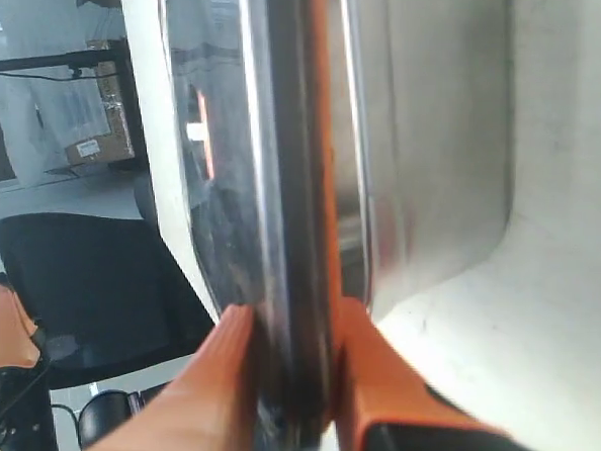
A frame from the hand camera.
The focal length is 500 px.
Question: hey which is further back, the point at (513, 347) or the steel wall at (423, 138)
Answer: The point at (513, 347).

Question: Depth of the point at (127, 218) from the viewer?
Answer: 123.1 cm.

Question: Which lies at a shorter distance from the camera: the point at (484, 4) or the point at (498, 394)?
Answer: The point at (484, 4).

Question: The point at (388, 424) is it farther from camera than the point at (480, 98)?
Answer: No.

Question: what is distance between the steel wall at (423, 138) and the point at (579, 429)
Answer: 10.5 cm.

